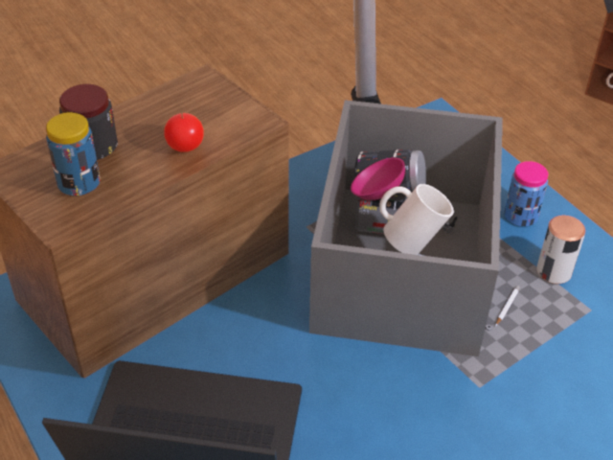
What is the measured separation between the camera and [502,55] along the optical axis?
12.397 ft

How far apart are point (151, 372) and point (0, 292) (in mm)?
355

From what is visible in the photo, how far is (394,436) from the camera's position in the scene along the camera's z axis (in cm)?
151.0

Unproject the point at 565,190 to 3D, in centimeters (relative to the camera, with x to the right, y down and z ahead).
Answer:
(88.9, -13.6, 319.9)

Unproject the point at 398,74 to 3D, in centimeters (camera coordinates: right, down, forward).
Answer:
(36.4, -61.3, 367.4)

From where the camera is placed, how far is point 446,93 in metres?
3.587

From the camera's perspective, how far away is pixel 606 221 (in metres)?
3.089

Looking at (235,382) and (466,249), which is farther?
(466,249)

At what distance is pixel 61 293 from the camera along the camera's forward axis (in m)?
1.435

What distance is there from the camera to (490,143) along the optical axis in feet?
5.861

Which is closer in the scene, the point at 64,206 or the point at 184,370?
the point at 64,206

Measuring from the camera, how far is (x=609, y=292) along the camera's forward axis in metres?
1.739

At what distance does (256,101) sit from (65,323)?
0.496 meters

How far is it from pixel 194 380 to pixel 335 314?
26.5 cm

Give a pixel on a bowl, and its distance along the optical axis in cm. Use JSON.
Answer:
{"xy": [378, 178], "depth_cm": 171.2}

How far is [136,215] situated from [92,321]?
20.3 cm

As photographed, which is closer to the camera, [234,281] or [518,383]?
[518,383]

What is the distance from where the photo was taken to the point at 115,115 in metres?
1.590
